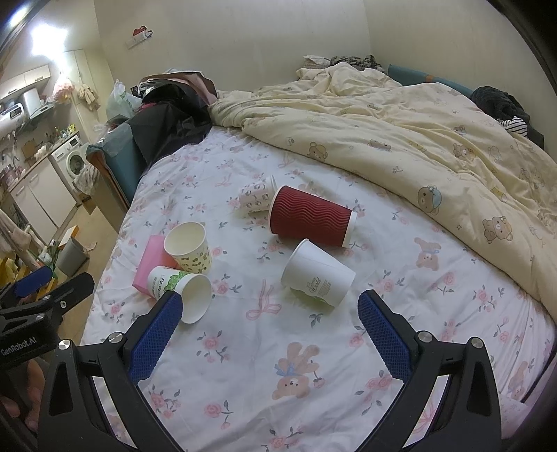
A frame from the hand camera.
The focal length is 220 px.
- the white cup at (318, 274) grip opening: 5.8 cm
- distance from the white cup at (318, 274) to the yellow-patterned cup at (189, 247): 18.6 cm
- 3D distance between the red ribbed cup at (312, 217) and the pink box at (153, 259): 25.9 cm
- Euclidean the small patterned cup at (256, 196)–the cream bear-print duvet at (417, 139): 45.1 cm
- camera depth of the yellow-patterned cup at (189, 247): 30.1 cm
